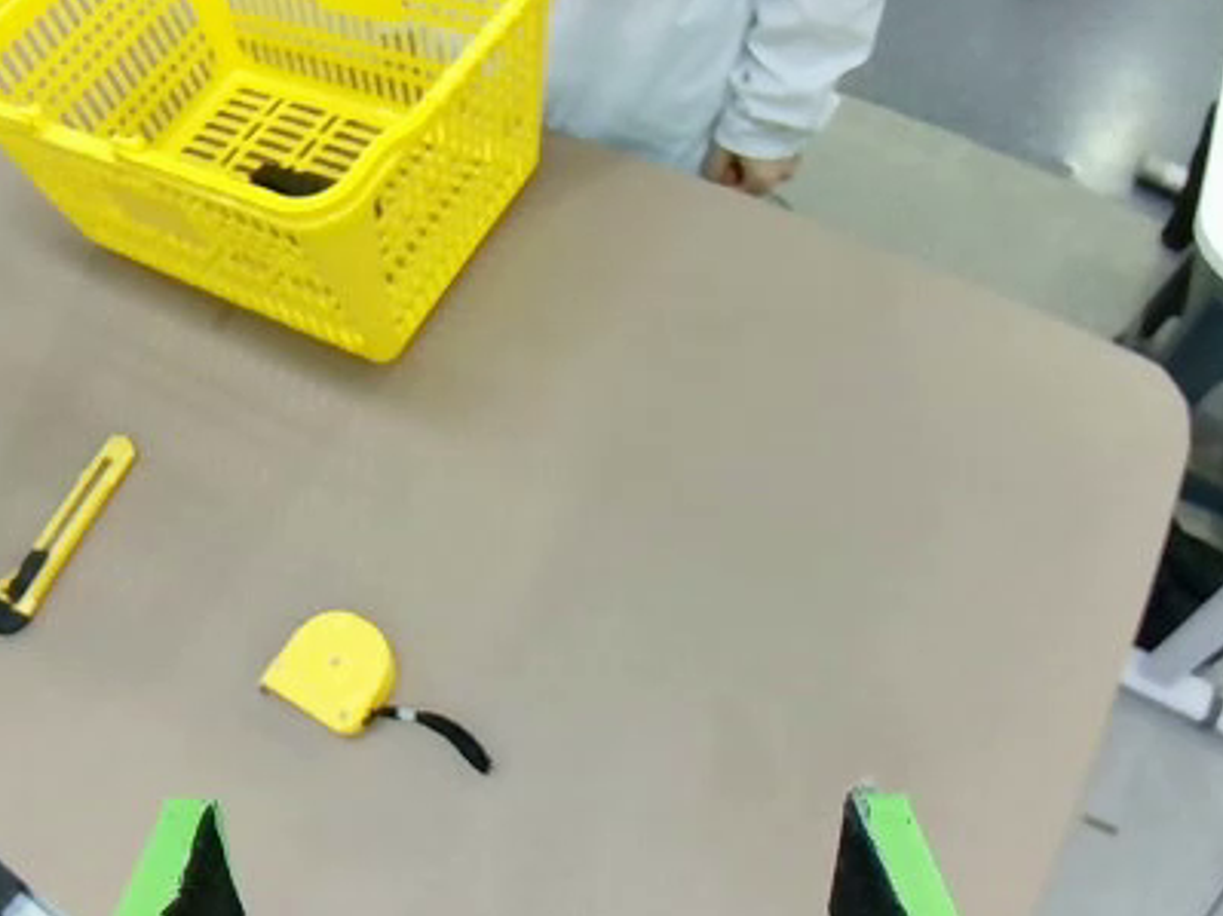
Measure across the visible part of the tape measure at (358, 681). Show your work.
Real span ≈ 12.1 cm
Edges: (289, 638), (485, 759)
Apparent span = √((485 − 289)² + (759 − 638)²) = 230 px
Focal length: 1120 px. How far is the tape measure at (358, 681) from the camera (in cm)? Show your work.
Distance = focal length × real span / apparent span = 1120 × 12.1 / 230 = 58.9 cm
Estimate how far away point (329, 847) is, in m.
0.546
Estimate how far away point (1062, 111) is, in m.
1.905
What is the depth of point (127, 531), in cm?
64.6
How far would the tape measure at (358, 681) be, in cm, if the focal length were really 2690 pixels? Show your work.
Distance = focal length × real span / apparent span = 2690 × 12.1 / 230 = 141.5 cm
